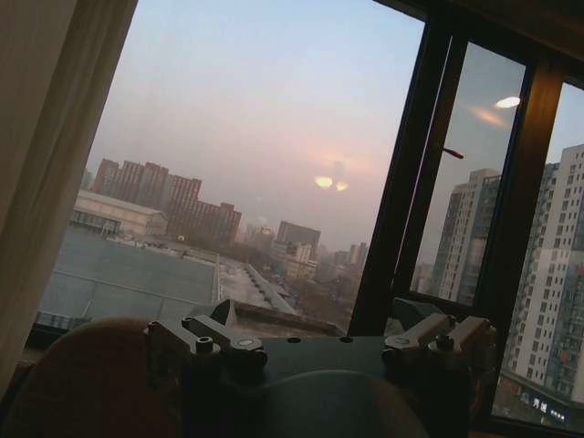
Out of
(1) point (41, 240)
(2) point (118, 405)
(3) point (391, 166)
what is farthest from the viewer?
(3) point (391, 166)

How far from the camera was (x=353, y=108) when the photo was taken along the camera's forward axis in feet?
4.00

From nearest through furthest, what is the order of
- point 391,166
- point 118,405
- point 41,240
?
point 118,405, point 41,240, point 391,166

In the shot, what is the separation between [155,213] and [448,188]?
1.00 m

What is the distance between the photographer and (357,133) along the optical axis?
4.025 feet

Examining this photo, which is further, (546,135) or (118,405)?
(546,135)

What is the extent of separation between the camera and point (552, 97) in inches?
53.11

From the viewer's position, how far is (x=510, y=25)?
4.173 ft

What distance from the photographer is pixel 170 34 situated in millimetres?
1075

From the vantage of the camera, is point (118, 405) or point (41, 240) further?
point (41, 240)

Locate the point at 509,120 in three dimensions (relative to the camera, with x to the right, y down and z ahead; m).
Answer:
(0.802, -0.389, 1.340)

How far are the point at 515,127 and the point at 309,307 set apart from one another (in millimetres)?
1010

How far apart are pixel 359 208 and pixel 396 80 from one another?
46.1 cm

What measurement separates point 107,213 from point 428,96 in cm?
112.4

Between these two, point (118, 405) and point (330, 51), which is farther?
point (330, 51)

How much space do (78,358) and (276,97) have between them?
0.92 m

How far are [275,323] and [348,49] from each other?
0.94 m

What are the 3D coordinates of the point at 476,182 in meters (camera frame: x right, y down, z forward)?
(0.669, -0.159, 1.323)

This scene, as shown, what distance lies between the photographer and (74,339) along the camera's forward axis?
517 millimetres

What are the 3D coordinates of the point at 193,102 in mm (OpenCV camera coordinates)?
(-303, -374, 1101)

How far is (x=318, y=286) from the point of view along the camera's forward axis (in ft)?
4.01

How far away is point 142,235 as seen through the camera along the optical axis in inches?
42.78

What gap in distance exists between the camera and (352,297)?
1252mm
